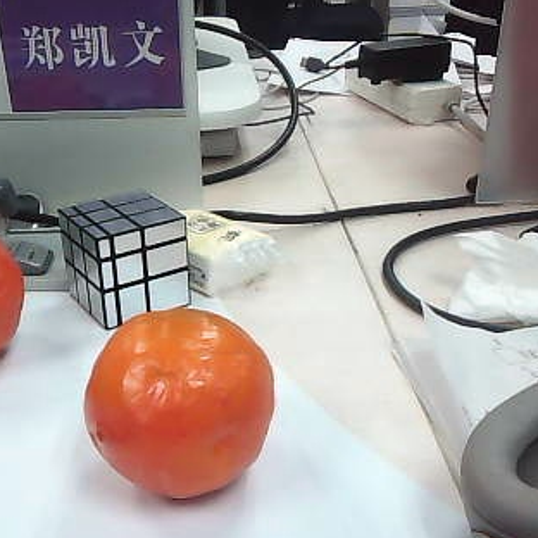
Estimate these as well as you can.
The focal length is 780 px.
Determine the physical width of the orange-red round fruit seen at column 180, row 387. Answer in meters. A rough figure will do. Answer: Roughly 0.07 m.
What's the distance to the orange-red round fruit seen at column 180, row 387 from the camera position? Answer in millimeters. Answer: Roughly 288 mm.
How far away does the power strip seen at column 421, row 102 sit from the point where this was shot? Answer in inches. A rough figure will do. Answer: Roughly 31 in.
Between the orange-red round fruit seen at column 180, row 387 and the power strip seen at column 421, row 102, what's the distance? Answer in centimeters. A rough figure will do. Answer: Roughly 60 cm.
